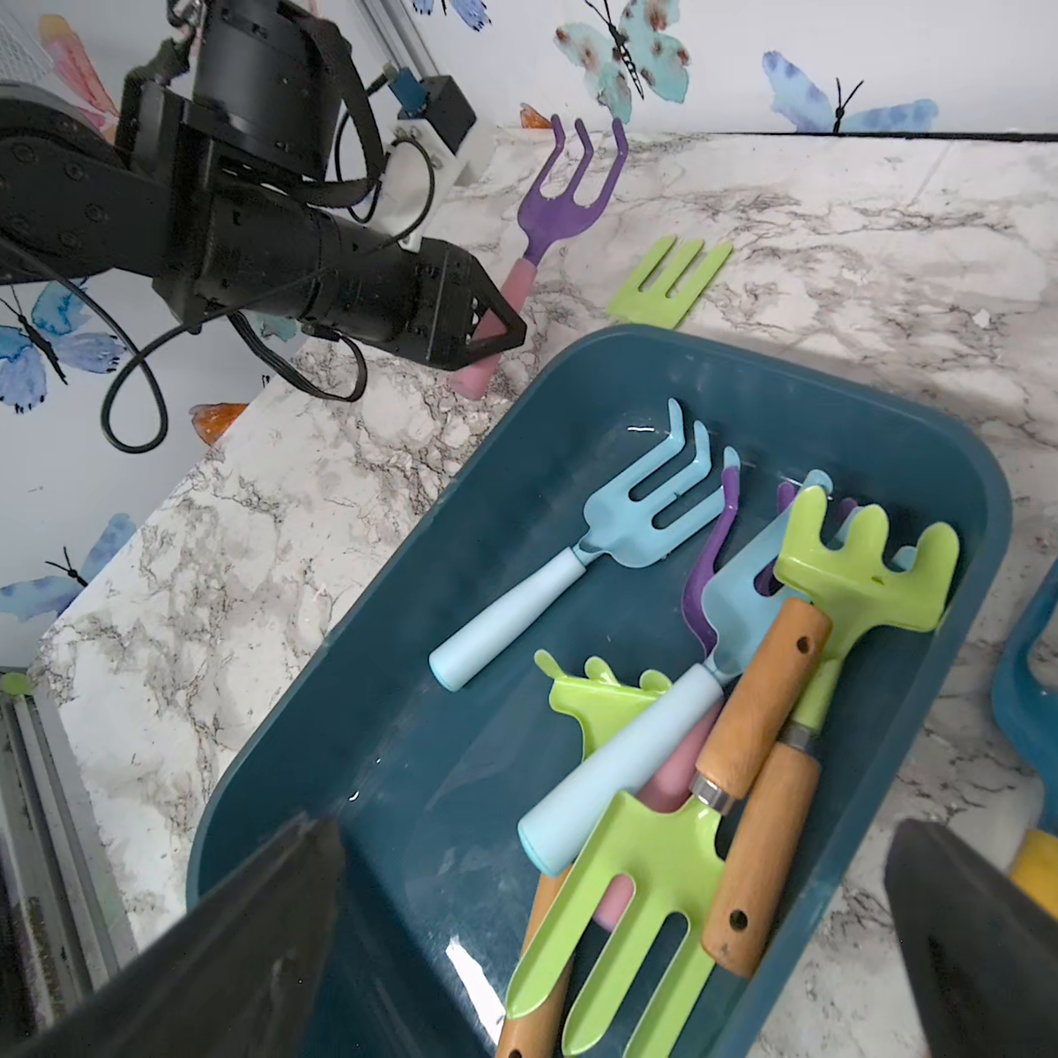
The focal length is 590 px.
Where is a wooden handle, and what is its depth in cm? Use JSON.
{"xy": [754, 714], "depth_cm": 23.9}
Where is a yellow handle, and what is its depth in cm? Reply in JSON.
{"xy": [1047, 861], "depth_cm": 20.6}
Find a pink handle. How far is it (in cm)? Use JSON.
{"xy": [666, 791], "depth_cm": 24.4}
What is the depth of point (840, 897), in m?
0.238
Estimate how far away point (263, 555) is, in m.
0.482
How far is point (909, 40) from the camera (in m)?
0.398
